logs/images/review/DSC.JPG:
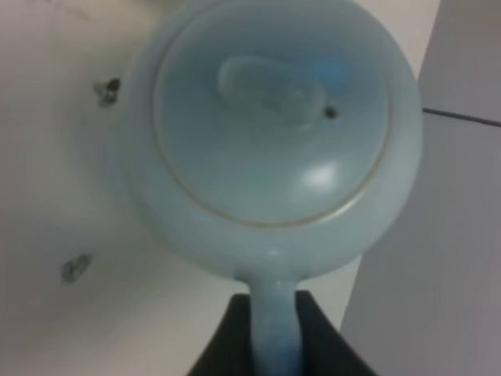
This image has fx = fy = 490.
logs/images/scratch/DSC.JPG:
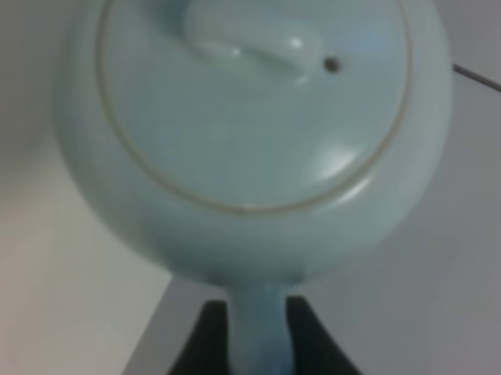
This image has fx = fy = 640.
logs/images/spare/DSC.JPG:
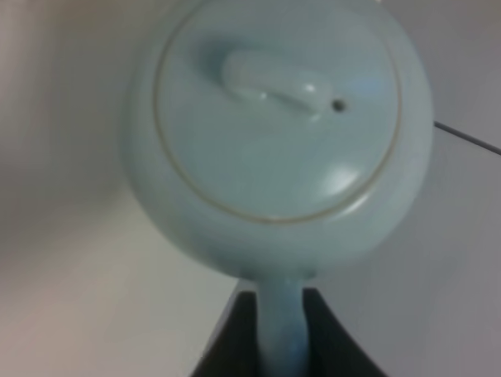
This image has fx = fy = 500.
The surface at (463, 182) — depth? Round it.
40 cm
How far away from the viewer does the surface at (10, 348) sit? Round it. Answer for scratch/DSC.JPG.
25 cm
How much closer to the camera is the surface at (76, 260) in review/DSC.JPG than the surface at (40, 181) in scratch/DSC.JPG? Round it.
3 cm
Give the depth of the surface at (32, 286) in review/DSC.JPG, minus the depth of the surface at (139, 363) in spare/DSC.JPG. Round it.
-11 cm
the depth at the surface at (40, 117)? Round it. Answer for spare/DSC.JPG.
17 cm
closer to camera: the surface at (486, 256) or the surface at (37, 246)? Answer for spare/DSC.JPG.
The surface at (37, 246)
